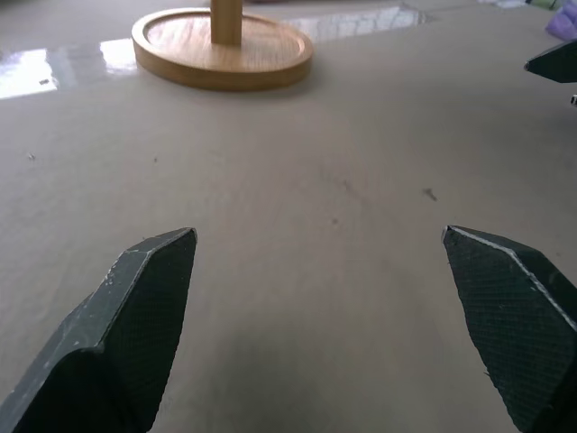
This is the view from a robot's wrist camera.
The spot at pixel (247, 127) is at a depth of 200 mm.
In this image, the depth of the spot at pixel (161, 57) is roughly 225 mm.
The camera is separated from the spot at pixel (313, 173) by 177 mm.
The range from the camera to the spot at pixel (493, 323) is 77 mm.
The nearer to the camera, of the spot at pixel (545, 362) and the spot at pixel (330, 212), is the spot at pixel (545, 362).
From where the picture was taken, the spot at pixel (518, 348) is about 69 mm away.
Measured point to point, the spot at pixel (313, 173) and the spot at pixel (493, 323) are 114 mm apart.
